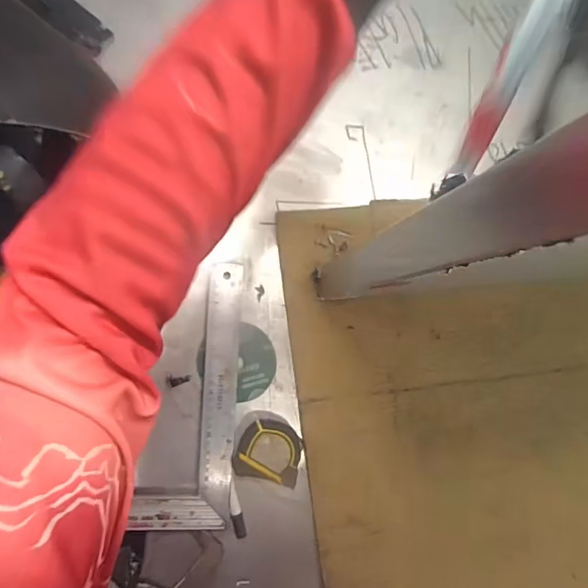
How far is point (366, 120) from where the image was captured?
1.985 feet

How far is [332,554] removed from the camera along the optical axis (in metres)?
0.519

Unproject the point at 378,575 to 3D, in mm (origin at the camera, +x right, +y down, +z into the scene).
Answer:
(103, 344, 531)

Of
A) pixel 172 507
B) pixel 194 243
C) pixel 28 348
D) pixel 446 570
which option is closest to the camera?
pixel 28 348

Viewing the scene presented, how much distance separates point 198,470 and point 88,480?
355 millimetres

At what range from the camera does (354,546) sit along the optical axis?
52.6cm

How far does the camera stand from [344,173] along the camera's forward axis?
1.949 feet

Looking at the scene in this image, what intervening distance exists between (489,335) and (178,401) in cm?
39.9

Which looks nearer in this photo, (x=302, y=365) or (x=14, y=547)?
(x=14, y=547)

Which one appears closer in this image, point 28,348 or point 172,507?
point 28,348

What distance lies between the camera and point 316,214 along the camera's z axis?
0.575 m

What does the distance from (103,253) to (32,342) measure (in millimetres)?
47

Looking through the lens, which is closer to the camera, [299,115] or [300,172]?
[299,115]

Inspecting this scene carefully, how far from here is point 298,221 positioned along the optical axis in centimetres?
57.3

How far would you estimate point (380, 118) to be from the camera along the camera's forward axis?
24.04 inches

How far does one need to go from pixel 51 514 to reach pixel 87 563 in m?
0.027

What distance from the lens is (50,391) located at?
7.16 inches

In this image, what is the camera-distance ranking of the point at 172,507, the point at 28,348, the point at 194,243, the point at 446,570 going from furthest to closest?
the point at 446,570 → the point at 172,507 → the point at 194,243 → the point at 28,348

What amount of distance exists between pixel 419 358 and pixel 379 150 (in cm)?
26.8

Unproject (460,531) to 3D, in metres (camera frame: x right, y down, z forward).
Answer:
(0.214, 0.306, 0.566)

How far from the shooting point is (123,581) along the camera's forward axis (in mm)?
482

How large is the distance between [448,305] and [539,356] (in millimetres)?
141

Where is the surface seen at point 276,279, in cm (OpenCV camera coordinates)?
(-2.2, -1.6, 56.7)
